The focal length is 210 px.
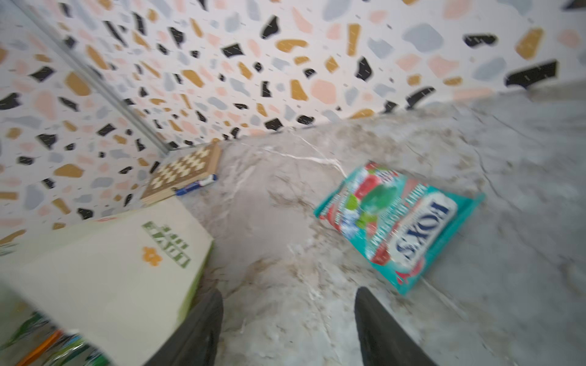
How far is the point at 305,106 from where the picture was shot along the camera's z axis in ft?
1.669

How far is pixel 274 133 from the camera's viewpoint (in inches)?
22.75

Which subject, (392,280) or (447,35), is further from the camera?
(447,35)

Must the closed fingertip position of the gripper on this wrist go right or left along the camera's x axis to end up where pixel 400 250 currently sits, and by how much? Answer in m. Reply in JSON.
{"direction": "right", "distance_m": 0.125}

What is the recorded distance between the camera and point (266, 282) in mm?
304

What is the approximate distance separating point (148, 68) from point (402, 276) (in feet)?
2.423

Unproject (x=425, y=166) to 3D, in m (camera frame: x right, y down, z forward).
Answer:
(0.207, -0.021, 0.309)

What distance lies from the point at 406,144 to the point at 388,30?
182 millimetres

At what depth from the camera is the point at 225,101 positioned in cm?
58.0

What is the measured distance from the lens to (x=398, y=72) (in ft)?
1.259

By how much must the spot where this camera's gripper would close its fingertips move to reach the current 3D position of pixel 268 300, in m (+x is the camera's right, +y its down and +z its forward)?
(-0.026, 0.105, 0.190)

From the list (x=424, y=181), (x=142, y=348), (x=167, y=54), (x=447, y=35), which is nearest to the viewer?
(x=142, y=348)

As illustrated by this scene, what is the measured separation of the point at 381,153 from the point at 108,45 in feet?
2.458

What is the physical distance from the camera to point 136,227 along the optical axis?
0.810ft

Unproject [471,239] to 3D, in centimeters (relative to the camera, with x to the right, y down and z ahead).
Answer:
(20.4, 6.1, 22.9)

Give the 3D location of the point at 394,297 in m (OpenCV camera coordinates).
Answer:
(0.118, 0.120, 0.227)

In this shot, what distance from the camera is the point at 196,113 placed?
0.653 m

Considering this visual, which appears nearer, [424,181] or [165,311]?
[165,311]

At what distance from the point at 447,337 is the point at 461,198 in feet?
0.444

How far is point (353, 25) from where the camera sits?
355 mm

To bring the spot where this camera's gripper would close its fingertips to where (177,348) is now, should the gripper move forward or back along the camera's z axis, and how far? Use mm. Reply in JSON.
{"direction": "back", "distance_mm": 33}

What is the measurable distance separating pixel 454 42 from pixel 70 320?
0.544 meters

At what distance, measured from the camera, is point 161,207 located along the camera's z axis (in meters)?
0.320

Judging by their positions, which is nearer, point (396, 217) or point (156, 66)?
point (396, 217)

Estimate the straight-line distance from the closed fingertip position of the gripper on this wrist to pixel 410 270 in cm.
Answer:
17.7

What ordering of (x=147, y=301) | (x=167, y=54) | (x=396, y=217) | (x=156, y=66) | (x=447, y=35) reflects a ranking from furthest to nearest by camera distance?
(x=156, y=66) > (x=167, y=54) > (x=447, y=35) > (x=396, y=217) > (x=147, y=301)

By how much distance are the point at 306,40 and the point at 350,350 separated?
460 millimetres
